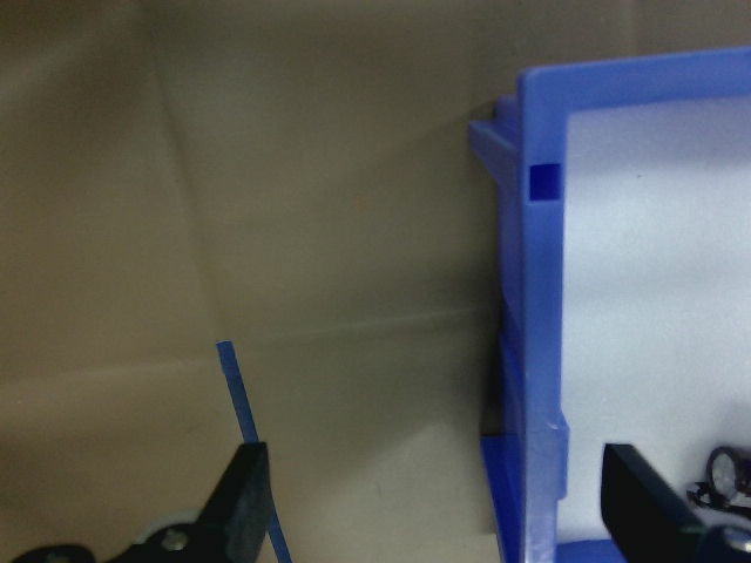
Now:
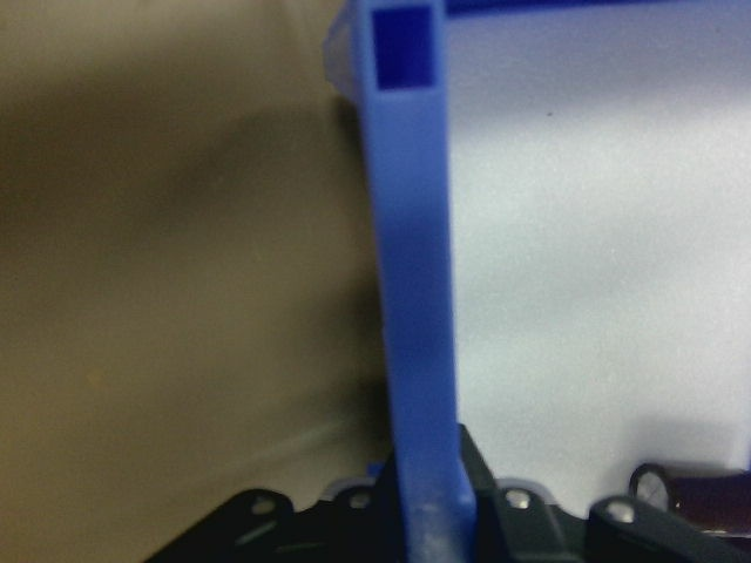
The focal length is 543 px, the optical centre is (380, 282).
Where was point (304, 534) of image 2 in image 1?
on the gripper
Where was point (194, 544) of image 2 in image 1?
on the gripper
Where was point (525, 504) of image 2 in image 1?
on the gripper
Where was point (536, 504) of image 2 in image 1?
on the gripper
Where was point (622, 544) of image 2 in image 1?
on the gripper
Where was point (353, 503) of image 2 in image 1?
on the gripper
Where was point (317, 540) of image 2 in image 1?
on the gripper
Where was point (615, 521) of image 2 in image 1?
on the gripper
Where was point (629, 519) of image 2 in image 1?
on the gripper
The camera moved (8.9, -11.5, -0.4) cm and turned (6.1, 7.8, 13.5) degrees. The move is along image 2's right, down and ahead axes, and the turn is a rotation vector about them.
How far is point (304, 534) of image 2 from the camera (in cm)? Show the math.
Same point in image 1: it moves with the camera, so can't triangulate
Estimated depth ~ 10.1 cm
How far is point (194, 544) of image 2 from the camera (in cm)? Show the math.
Same point in image 1: it moves with the camera, so can't triangulate
Estimated depth ~ 9.9 cm
